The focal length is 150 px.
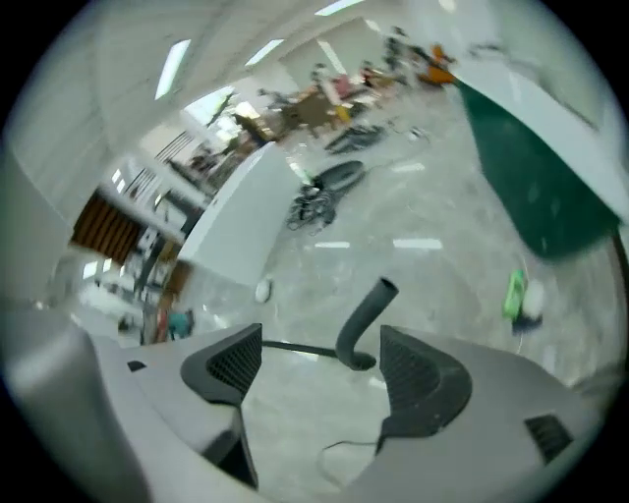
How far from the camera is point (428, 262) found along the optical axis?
63.7 cm

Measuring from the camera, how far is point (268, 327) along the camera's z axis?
928 millimetres

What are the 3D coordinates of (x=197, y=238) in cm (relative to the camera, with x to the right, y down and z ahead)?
(-99.0, -11.9, 103.4)

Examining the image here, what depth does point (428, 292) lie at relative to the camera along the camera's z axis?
580 millimetres

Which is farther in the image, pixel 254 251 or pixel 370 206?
pixel 254 251

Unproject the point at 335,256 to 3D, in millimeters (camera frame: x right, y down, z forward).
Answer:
(122, 28, 949)

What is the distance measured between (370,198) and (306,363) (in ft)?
3.80

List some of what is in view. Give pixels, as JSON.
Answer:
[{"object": "green bottle", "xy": [516, 293]}]

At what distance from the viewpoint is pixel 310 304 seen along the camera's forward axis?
2.850 feet

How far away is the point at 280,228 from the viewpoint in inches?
55.92

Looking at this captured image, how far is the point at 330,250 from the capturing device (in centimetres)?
99.8

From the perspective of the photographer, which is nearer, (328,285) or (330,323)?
(330,323)

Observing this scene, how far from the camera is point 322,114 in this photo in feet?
6.52

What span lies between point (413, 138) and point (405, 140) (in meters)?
0.10

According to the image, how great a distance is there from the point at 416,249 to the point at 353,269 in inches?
14.37

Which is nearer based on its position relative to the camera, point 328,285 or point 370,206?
point 328,285

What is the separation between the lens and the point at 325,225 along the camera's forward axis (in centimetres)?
113.9

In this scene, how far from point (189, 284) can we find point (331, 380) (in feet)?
9.67
